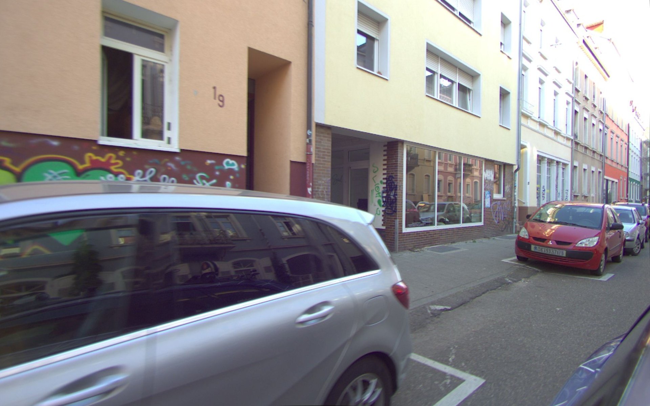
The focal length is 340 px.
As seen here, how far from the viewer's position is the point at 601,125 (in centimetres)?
2546

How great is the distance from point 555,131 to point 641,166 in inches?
1466

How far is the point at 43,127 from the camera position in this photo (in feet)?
12.7

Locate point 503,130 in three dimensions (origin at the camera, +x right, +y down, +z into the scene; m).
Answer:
(6.97, -2.52, 12.77)

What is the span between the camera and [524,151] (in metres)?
15.5

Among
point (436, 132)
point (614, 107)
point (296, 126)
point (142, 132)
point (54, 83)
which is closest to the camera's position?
point (54, 83)

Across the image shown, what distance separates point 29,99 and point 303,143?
391cm

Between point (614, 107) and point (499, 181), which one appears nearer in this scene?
point (499, 181)

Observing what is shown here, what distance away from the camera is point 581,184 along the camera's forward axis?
2158cm

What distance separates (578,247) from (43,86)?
9.40 m

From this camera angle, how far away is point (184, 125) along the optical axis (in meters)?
4.93

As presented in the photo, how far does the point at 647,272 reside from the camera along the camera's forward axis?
7281 mm

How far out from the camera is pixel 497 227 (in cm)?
1287

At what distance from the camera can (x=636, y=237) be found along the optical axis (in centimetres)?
963

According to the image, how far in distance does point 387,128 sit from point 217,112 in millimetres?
4265

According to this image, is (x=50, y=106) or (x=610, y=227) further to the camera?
(x=610, y=227)

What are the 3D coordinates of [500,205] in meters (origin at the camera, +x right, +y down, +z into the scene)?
(6.96, 0.24, 13.03)

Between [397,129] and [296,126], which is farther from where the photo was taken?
[397,129]

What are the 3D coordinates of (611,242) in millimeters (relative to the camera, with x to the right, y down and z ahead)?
(6342, 908, 7328)

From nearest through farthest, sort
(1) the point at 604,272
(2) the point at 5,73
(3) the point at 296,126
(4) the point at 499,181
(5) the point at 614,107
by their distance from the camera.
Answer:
(2) the point at 5,73 → (3) the point at 296,126 → (1) the point at 604,272 → (4) the point at 499,181 → (5) the point at 614,107

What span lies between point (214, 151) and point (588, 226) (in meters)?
7.84

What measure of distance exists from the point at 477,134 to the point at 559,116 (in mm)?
11025

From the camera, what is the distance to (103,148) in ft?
14.0
